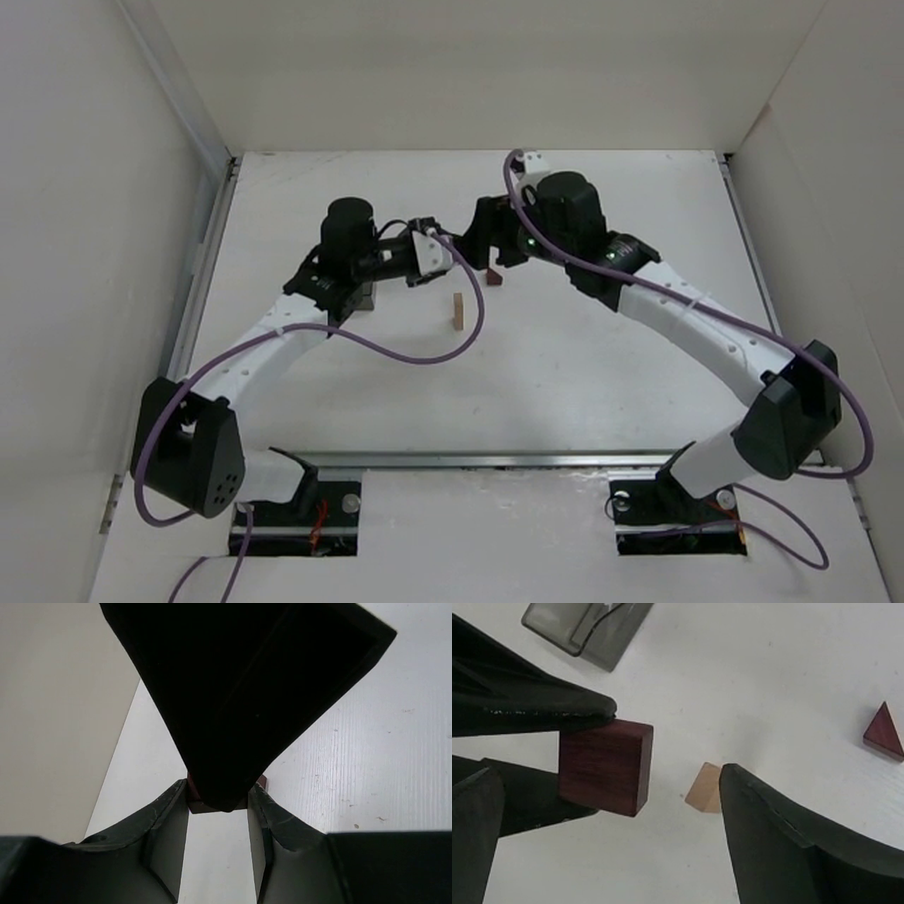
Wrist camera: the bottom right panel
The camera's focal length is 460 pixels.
> How far do the fingertips need to slide left or right to match up with the red-brown cube at column 606, row 769? Give it in millimetres. Return JSON. Positive means right.
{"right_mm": -2}
> Compute the distance along the gripper's forward axis from the finger tips to the red-brown cube at column 606, row 769. Give it in millimetres. Return JSON.
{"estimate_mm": 5}
